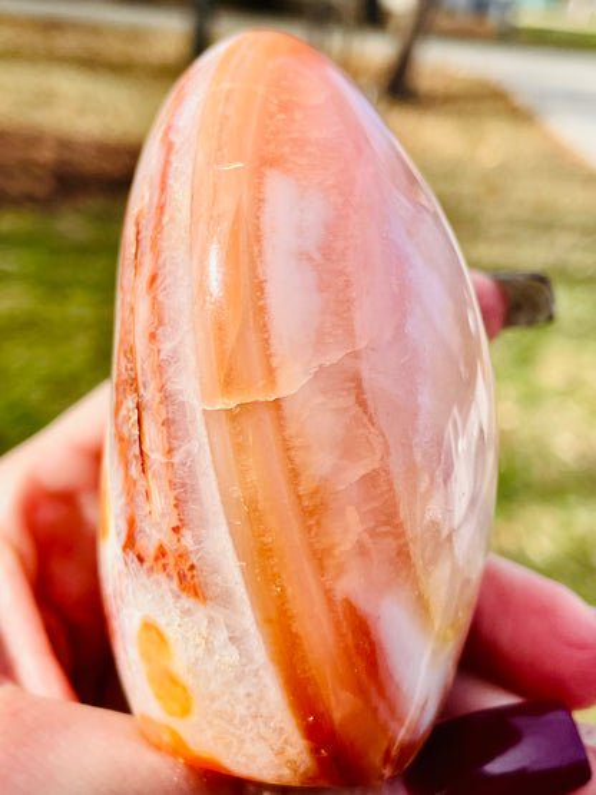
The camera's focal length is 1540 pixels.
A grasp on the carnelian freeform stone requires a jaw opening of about 1.9 inches.
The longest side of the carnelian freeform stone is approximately 3.7 inches.
